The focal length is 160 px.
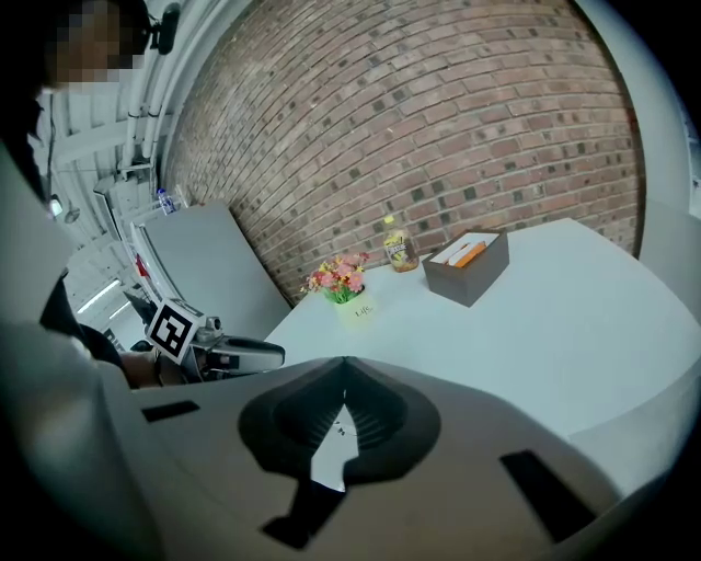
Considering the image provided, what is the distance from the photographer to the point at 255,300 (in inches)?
36.39

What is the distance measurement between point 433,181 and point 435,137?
0.152 m

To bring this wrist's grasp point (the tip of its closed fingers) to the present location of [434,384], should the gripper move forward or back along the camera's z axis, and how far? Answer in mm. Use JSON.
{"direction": "back", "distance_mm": 39}

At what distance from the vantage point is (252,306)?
2.943 ft

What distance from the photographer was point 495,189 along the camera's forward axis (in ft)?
1.374

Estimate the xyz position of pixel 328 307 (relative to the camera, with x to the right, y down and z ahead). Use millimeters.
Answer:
(-86, 116, 633)

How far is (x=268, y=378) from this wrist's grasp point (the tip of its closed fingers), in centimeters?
5.0

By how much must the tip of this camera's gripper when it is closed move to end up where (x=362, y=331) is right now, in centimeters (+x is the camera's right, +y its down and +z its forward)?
(3.8, 8.9, 31.5)

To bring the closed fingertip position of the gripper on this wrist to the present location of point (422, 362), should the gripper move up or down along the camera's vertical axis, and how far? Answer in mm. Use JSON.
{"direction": "down", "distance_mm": 101}

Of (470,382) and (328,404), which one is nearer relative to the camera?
(328,404)

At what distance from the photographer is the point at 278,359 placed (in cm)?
20.0

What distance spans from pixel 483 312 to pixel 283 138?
952 millimetres

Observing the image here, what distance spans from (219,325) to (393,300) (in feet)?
1.378

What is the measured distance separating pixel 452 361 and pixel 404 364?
0.087 meters

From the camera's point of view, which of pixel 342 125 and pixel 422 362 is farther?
pixel 342 125

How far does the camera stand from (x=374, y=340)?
0.374 metres

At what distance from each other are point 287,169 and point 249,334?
897 mm

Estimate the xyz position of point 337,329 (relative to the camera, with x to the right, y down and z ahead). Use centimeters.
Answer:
(-3.6, 15.5, 48.0)

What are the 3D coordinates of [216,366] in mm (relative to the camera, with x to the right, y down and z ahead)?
(-173, 116, 165)

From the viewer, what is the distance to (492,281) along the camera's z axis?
319 mm

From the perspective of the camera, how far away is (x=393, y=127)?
44.5 centimetres

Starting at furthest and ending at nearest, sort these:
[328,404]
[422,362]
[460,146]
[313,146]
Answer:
[313,146]
[460,146]
[422,362]
[328,404]

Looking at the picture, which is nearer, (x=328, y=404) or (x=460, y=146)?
(x=328, y=404)

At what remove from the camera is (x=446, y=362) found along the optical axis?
0.243m

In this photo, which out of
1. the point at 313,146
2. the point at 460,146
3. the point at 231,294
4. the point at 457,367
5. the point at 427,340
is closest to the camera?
the point at 457,367

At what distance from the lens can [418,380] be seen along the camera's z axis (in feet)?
0.238

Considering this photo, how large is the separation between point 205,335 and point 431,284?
471 millimetres
